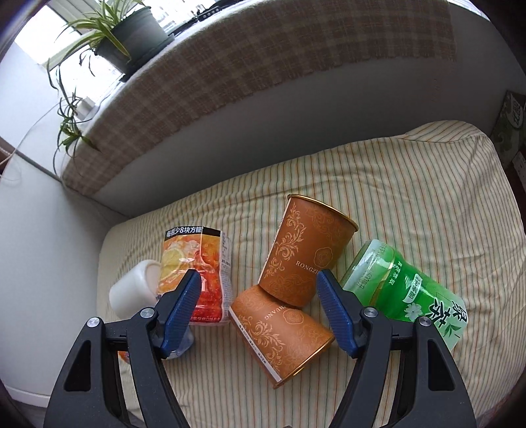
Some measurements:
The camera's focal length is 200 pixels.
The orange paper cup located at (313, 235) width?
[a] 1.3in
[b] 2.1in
b
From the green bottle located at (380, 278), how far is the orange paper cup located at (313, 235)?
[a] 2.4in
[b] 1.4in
a
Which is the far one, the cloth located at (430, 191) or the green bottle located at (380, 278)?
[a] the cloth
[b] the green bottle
a
